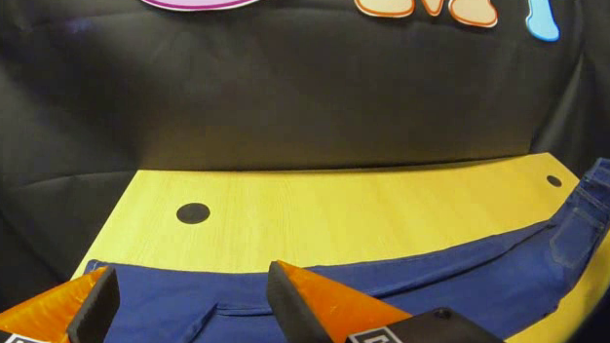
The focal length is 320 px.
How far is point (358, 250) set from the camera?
1.418ft

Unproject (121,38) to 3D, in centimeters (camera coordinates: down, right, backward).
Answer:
(-21.9, -25.0, -34.9)

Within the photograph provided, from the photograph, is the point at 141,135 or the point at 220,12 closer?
the point at 220,12

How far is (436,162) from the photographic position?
2.135 ft

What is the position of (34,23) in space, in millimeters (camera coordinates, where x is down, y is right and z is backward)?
(-258, -389, -286)

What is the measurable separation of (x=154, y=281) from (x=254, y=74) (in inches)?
13.73

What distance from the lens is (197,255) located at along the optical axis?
0.388 metres

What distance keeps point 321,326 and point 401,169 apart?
579 mm

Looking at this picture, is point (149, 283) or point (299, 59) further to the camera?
point (299, 59)

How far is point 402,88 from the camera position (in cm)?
49.2

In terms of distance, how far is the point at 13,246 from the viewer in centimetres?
48.7

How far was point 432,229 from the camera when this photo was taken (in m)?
0.486

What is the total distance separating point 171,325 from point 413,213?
1.365 feet

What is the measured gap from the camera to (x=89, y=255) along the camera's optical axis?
0.340 m

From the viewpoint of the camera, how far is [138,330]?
0.848 feet

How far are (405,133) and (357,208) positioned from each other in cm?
17.7

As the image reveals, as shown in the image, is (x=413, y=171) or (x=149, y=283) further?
(x=413, y=171)
